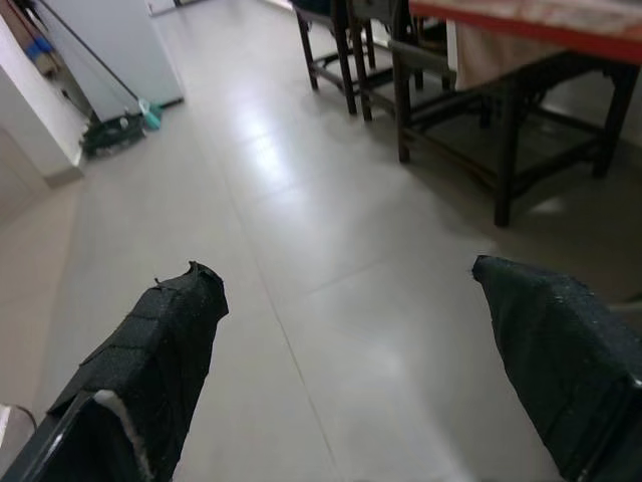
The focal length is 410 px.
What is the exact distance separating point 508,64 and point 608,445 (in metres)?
0.842

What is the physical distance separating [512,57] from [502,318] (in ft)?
2.674

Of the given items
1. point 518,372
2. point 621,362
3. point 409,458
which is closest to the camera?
point 621,362

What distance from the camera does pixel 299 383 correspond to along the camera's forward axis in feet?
3.332

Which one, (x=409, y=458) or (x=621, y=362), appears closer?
(x=621, y=362)

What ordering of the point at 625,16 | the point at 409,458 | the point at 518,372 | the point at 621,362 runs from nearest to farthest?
the point at 621,362, the point at 518,372, the point at 625,16, the point at 409,458

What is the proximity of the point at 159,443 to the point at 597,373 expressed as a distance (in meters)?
0.072

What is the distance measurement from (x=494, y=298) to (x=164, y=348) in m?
0.073

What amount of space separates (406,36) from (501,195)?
54.9cm

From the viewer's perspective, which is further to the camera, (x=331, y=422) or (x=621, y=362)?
(x=331, y=422)

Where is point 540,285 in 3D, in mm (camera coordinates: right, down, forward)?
(41, 8, 80)

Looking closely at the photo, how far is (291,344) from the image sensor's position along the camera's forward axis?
3.610 feet

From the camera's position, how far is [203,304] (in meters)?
0.088

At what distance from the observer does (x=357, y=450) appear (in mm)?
880

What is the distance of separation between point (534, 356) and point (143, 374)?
0.228 ft

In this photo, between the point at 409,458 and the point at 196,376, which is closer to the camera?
the point at 196,376

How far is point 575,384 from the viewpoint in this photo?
0.068 m

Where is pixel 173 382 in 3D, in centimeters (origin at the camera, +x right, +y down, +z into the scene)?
(-2.7, 2.5, 7.4)

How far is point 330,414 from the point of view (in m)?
0.946

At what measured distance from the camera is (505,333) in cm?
9.0

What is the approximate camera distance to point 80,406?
0.056 metres

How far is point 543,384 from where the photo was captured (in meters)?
0.077

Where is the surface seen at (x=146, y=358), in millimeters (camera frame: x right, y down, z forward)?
(-29, 18, 66)
